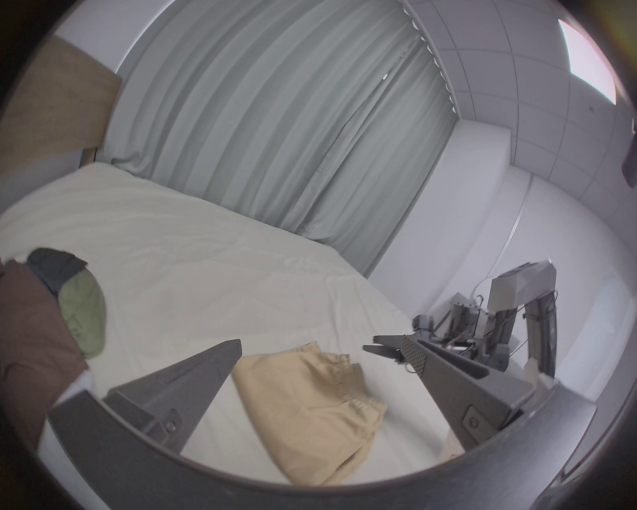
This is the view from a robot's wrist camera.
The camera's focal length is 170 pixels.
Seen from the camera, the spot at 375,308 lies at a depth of 88.4 cm.
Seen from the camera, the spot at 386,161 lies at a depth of 144.4 cm.
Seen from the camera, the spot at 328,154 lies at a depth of 117.7 cm.
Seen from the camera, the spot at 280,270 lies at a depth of 70.7 cm.
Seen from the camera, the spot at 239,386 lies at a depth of 23.0 cm.
